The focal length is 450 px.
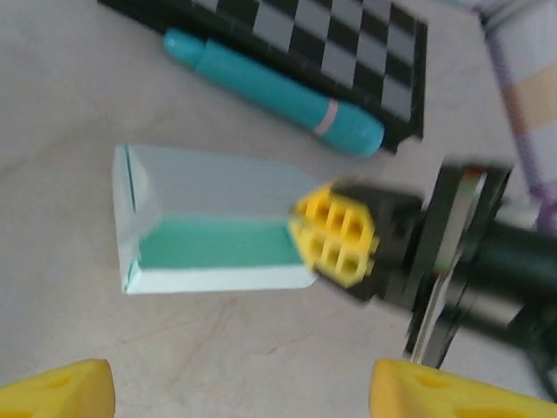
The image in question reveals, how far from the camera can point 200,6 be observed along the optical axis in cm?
39.5

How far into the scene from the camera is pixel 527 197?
0.652 meters

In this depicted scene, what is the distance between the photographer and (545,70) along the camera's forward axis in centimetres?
72.8

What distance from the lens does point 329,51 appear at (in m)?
0.465

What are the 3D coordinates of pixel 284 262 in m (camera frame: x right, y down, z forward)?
(0.003, 0.036, 0.301)

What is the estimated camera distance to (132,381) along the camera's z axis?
1.016 ft

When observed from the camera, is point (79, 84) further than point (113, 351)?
Yes

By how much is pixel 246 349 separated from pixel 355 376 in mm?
114

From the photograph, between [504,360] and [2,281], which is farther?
[504,360]

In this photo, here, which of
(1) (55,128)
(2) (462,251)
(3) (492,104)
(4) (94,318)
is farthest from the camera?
(3) (492,104)

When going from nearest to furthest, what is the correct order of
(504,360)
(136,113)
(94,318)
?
(94,318)
(136,113)
(504,360)

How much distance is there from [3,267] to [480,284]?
28.9cm

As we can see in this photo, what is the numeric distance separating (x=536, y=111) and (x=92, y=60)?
67.4 centimetres

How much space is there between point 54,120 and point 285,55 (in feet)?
0.719

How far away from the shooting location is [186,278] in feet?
0.914

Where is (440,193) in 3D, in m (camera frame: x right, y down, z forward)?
(0.066, -0.006, 0.189)

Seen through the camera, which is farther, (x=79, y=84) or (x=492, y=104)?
(x=492, y=104)

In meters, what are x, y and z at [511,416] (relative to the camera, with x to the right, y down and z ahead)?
(0.037, 0.033, 0.073)

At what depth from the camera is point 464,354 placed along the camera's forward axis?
1.617 feet

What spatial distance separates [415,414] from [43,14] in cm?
41.0

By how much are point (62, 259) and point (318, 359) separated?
0.760 feet

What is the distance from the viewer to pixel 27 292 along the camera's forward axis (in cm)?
29.1

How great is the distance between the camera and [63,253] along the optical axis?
311 millimetres
